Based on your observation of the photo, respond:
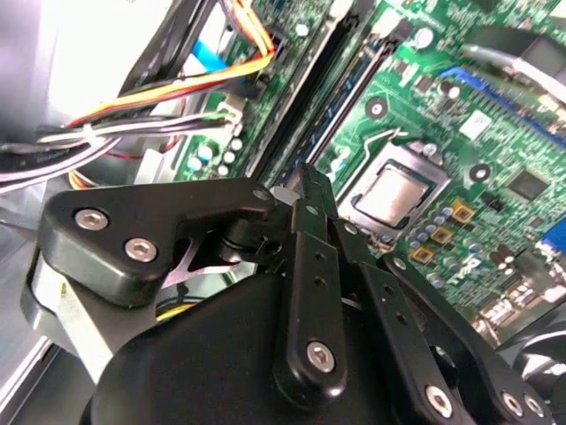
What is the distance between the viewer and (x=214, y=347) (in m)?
0.065

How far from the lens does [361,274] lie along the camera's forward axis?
0.100m

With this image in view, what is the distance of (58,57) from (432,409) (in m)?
0.235

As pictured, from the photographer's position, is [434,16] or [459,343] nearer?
[459,343]

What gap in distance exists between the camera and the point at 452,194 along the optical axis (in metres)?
0.210

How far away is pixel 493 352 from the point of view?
96mm

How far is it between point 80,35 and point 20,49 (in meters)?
0.036

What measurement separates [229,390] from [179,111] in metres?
0.170

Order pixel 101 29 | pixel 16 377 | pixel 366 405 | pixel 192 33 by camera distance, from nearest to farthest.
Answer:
pixel 366 405 → pixel 192 33 → pixel 16 377 → pixel 101 29

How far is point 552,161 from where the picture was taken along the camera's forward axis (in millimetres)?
197

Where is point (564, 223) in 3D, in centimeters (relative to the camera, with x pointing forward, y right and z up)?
(21.5, 17.6, -0.9)

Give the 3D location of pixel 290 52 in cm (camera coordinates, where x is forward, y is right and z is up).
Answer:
(17.0, 0.4, 7.6)

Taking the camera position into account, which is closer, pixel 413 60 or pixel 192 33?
pixel 192 33

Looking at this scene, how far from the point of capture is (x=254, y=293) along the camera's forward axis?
0.083m

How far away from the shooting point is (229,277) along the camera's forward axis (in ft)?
0.872

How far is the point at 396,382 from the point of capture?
7.1 cm

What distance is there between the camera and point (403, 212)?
0.696 feet

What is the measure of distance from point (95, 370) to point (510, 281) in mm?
262

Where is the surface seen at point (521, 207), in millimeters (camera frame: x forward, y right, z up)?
(214, 148, 1)

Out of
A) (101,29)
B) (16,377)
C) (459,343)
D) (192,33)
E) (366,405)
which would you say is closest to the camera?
(366,405)

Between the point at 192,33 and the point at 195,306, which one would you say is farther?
the point at 192,33

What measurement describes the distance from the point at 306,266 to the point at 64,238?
0.054m
